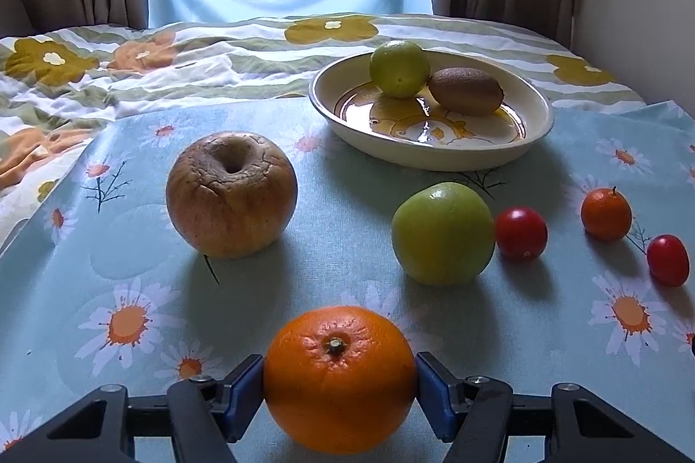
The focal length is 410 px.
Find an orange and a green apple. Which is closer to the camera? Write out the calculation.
Orange: pixel (339, 368), depth: about 12.5 cm
Green apple: pixel (443, 229), depth: about 19.0 cm
Compare the depths: 12.5 < 19.0
Closer: orange
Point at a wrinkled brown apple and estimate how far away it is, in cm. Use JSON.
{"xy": [232, 187], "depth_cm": 19.3}
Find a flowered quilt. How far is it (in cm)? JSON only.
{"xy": [24, 108], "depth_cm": 78.5}
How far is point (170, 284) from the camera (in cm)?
22.6
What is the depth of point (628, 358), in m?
0.179
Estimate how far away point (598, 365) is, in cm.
17.9
